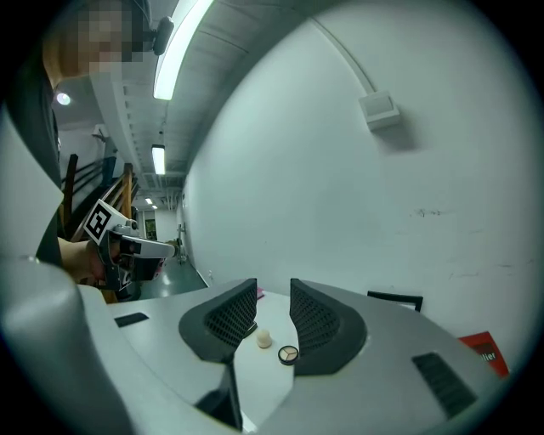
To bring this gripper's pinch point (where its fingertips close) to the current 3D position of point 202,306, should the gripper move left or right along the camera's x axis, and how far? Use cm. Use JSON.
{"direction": "left", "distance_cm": 3.2}

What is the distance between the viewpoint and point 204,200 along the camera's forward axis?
4.590ft

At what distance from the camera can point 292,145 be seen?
1.489 feet

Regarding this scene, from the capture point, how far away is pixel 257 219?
2.116 ft

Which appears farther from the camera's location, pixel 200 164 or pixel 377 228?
pixel 200 164

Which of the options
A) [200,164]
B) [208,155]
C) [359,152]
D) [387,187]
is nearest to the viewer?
[387,187]

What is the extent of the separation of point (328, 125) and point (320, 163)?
13.1 centimetres

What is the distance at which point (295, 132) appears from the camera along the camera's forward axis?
17.23 inches

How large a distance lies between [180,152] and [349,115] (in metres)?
2.986

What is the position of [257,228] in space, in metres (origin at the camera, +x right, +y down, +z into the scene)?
(-0.077, 0.054, 0.653)

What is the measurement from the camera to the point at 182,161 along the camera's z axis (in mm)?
2490

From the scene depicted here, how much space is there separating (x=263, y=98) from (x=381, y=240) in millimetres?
827

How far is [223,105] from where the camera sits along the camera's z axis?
0.953 metres

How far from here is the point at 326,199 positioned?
37.7cm

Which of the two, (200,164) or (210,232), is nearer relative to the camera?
(210,232)

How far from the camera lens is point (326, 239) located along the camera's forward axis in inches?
15.10

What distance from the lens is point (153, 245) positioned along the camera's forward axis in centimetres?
17.3

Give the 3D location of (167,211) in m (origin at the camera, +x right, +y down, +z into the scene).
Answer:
(-3.752, -0.199, 3.843)

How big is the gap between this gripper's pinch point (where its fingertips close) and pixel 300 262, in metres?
0.395

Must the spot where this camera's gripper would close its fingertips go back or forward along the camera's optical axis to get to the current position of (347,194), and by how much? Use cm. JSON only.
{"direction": "forward", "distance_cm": 22.2}

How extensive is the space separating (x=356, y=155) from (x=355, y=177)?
0.206 feet

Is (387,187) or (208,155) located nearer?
(387,187)

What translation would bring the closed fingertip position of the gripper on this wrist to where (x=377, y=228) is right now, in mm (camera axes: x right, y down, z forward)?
(275, -24, 166)

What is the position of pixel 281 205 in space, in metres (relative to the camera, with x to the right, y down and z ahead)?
(0.039, -0.050, 0.519)

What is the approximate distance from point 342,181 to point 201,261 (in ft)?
7.178

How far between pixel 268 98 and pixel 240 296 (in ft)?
2.650

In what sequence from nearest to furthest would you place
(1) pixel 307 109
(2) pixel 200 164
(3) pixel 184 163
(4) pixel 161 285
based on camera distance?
(1) pixel 307 109 → (2) pixel 200 164 → (4) pixel 161 285 → (3) pixel 184 163
